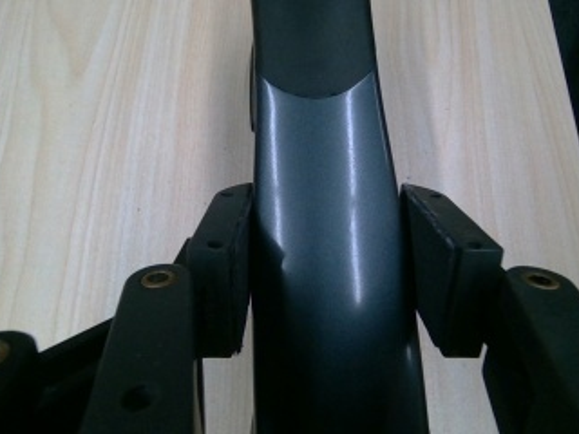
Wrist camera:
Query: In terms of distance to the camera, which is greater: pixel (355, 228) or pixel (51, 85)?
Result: Probably pixel (51, 85).
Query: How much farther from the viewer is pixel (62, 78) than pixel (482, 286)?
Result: About 12.6 centimeters further away.
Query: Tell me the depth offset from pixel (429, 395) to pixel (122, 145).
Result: It's 3.9 centimeters farther away.
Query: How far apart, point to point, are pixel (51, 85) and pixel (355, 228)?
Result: My estimate is 18.6 centimeters.
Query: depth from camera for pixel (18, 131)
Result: Roughly 19.3 centimeters.
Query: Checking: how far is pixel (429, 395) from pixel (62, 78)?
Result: Best guess: 22.4 centimeters.
